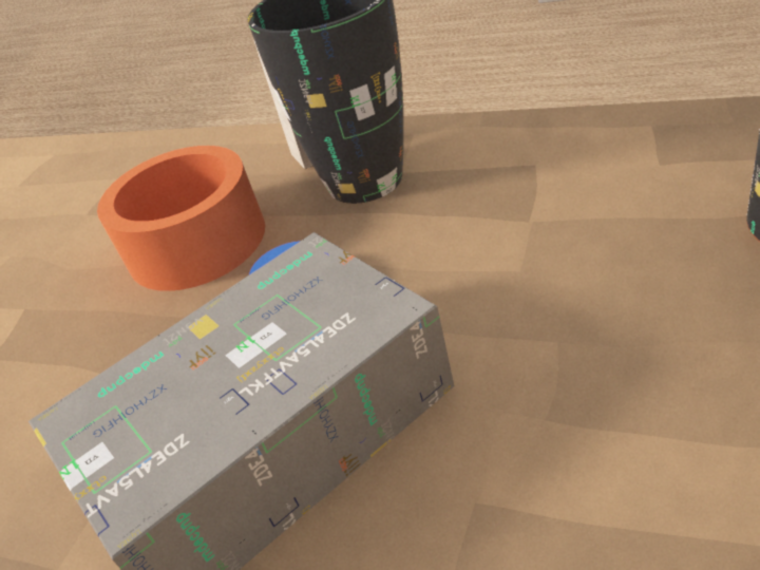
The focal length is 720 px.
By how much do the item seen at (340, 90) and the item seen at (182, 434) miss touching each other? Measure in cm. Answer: 9 cm
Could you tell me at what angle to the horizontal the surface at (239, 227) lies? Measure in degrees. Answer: 90 deg
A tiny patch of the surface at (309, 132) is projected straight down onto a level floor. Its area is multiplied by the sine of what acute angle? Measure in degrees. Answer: 8 deg
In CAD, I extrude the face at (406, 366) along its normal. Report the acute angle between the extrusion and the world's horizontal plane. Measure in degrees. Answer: 0 deg
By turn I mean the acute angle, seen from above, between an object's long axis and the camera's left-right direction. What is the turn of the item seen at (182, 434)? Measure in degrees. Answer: 41 deg
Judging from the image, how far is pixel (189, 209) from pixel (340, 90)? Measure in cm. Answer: 12 cm
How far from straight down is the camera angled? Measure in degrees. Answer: 50 deg
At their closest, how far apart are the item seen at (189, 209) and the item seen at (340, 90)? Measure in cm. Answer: 4 cm
